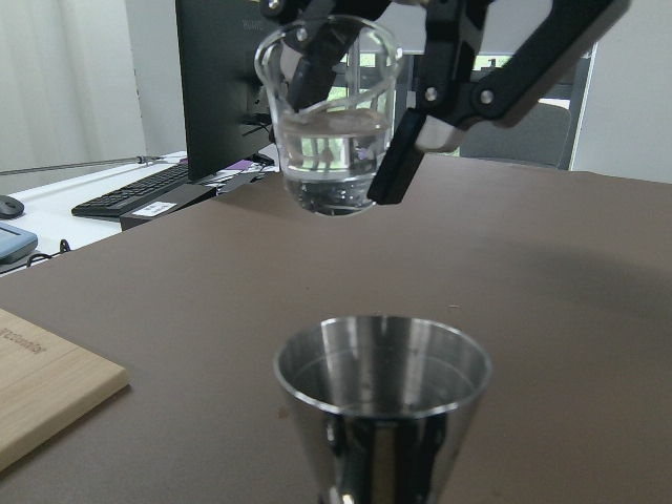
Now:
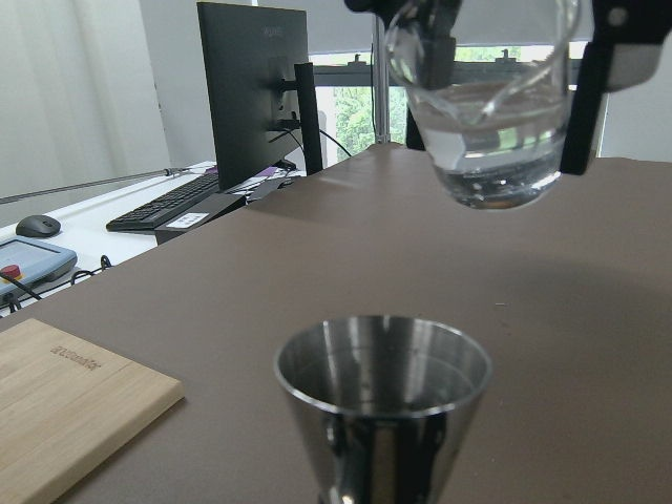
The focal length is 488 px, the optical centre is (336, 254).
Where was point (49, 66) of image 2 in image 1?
[25, 45]
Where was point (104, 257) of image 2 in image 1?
[63, 242]
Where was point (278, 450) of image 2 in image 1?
[219, 441]
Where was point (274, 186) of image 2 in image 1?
[246, 180]
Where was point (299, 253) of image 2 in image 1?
[263, 247]
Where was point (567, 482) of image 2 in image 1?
[499, 481]
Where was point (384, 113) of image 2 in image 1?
hidden
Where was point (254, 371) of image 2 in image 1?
[204, 361]
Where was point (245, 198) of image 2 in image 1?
[215, 191]
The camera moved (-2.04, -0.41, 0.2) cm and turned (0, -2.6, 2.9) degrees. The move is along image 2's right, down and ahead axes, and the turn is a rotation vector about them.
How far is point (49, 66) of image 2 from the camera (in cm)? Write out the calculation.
Match in image 1: (25, 45)
Lens distortion: small
Without the rotation = (25, 45) rotated by (0, 2.6, -2.9) degrees = (46, 66)
Shift in x = 46 - 49 = -3 px, too small to triangulate
Depth by eye ≈ 228.4 cm
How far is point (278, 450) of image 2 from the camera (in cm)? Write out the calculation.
Match in image 1: (219, 441)
Lens distortion: small
Without the rotation = (219, 441) rotated by (0, 2.6, -2.9) degrees = (252, 444)
Shift in x = 252 - 278 = -26 px
Pixels from centre = 252 - 336 = -84 px
Depth = (focal length * move right - pixels from centre * move ahead) / shift = (488 * (-2.04) - (-84) * 0.2) / (-26) = (-995.52 - (-16.8)) / (-26) = -978.72 / (-26) = 37.6 cm
